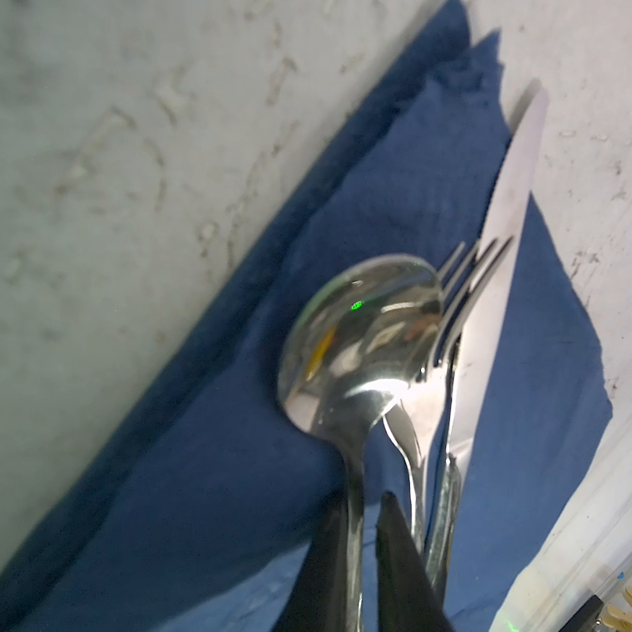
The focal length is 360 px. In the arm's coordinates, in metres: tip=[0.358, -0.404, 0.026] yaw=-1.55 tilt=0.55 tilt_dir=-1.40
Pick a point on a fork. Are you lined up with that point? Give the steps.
Fork: pixel (414, 415)
Going straight down, the gripper lands at: (361, 514)
Gap right in the image ≈ 0.017 m
Gap up in the image ≈ 0.023 m
Image right, in the arm's axes = (cos(yaw), sin(yaw)) = (cos(-1.55), sin(-1.55)) = (0.021, -1.000)
Image up, in the arm's axes = (-sin(yaw), cos(yaw)) = (1.000, 0.021)
Move = gap right × image right + gap up × image up = 0.017 × (0.021, -1.000) + 0.023 × (1.000, 0.021) = (0.023, -0.017) m
New position = tip + move = (0.358, -0.404) + (0.023, -0.017) = (0.381, -0.421) m
Distance to move = √(0.023² + (-0.017)²) = 0.029 m
Lined up (within 0.02 m)? 0.029 ≥ 0.02, so no
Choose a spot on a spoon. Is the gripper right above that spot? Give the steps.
Spoon: pixel (344, 378)
Going straight down, the gripper lands at: (361, 514)
Gap right in the image ≈ -0.007 m
Gap up in the image ≈ 0.044 m
Image right, in the arm's axes = (cos(yaw), sin(yaw)) = (cos(-1.55), sin(-1.55)) = (0.021, -1.000)
Image up, in the arm's axes = (-sin(yaw), cos(yaw)) = (1.000, 0.021)
Move = gap right × image right + gap up × image up = -0.007 × (0.021, -1.000) + 0.044 × (1.000, 0.021) = (0.044, 0.008) m
New position = tip + move = (0.358, -0.404) + (0.044, 0.008) = (0.402, -0.396) m
Distance to move = √(0.044² + 0.008²) = 0.045 m
Lined up (within 0.02 m)? 0.045 ≥ 0.02, so no
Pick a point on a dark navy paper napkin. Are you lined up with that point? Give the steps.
Dark navy paper napkin: pixel (172, 543)
Going straight down, the gripper lands at: (361, 514)
Gap right in the image ≈ -0.042 m
Gap up in the image ≈ 0.018 m, after correcting for the viewing angle (in raw pixels, the point is below the landing spot)
Image right, in the arm's axes = (cos(yaw), sin(yaw)) = (cos(-1.55), sin(-1.55)) = (0.021, -1.000)
Image up, in the arm's axes = (-sin(yaw), cos(yaw)) = (1.000, 0.021)
Move = gap right × image right + gap up × image up = -0.042 × (0.021, -1.000) + 0.018 × (1.000, 0.021) = (0.017, 0.042) m
New position = tip + move = (0.358, -0.404) + (0.017, 0.042) = (0.375, -0.362) m
Distance to move = √(0.017² + 0.042²) = 0.045 m
Lined up (within 0.02 m)? 0.045 ≥ 0.02, so no
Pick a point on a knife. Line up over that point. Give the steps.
Knife: pixel (509, 200)
Going straight down, the gripper lands at: (361, 514)
Gap right in the image ≈ 0.042 m
Gap up in the image ≈ 0.073 m
Image right, in the arm's axes = (cos(yaw), sin(yaw)) = (cos(-1.55), sin(-1.55)) = (0.021, -1.000)
Image up, in the arm's axes = (-sin(yaw), cos(yaw)) = (1.000, 0.021)
Move = gap right × image right + gap up × image up = 0.042 × (0.021, -1.000) + 0.073 × (1.000, 0.021) = (0.074, -0.040) m
New position = tip + move = (0.358, -0.404) + (0.074, -0.040) = (0.432, -0.444) m
Distance to move = √(0.074² + (-0.040)²) = 0.084 m
Already lined up (within 0.02 m)? 0.084 ≥ 0.02, so no
